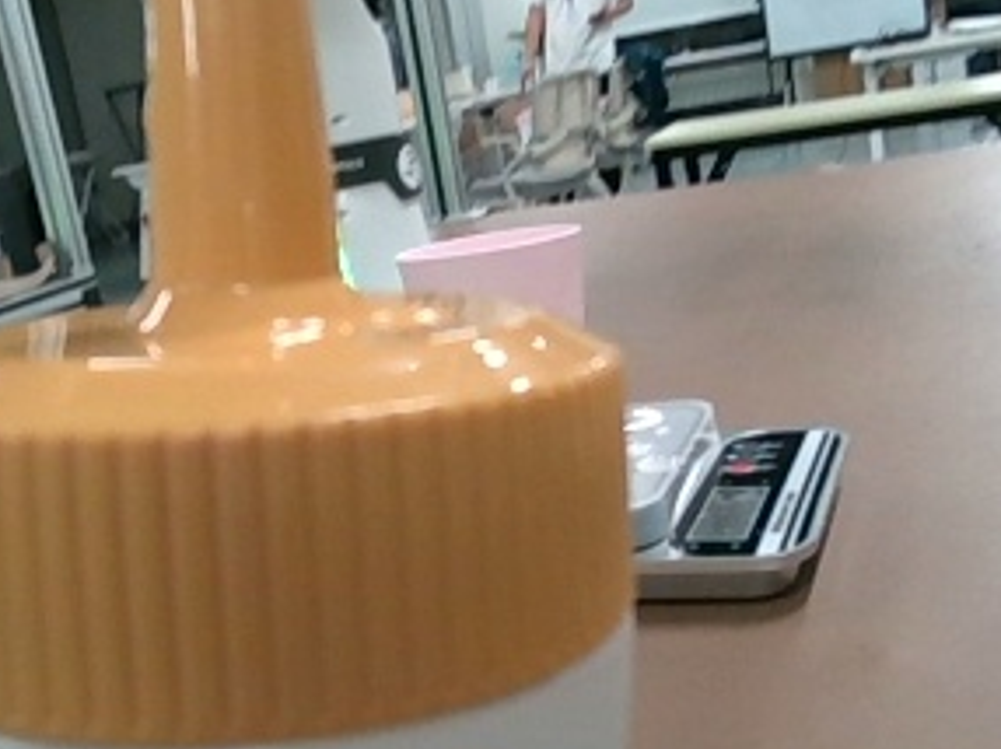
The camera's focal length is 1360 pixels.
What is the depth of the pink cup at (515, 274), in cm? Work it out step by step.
Physical span ~ 7.0 cm
Endpoints: (404, 274), (582, 274)
Apparent span = 582 - 404 = 178 px
Distance from the camera = focal length * physical span / apparent span = 1360 * 7.0 / 178 = 53.5 cm
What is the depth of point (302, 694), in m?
0.076
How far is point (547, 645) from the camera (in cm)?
8.4
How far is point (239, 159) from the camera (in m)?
0.093
